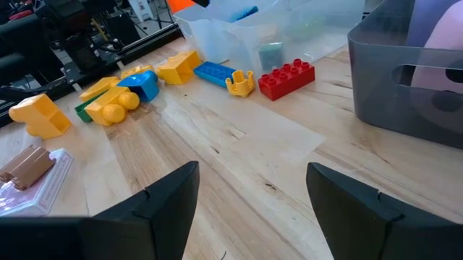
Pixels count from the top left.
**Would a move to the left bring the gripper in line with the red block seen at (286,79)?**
No.

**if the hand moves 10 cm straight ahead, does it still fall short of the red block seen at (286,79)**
Yes.

